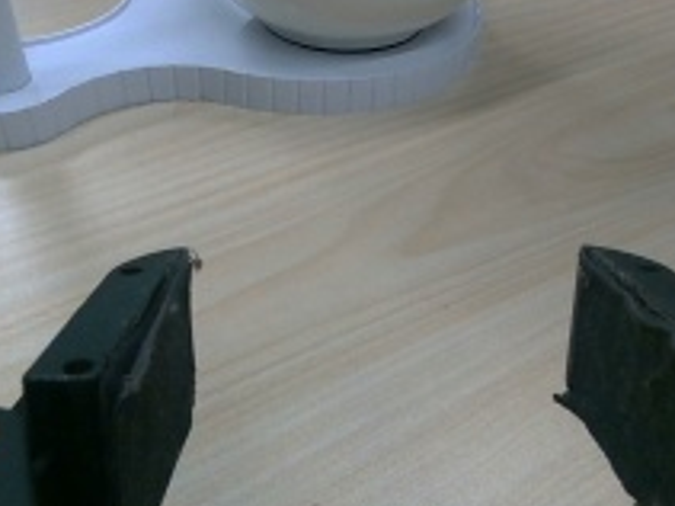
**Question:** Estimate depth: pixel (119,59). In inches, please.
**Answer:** 10.9 inches

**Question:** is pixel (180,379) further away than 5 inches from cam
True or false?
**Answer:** false

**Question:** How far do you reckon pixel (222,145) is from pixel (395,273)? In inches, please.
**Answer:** 3.5 inches

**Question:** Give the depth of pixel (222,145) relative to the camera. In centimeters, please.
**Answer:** 26.0 centimeters

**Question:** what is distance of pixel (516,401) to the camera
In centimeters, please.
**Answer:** 18.2 centimeters

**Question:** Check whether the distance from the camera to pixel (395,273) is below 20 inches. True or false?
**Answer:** true

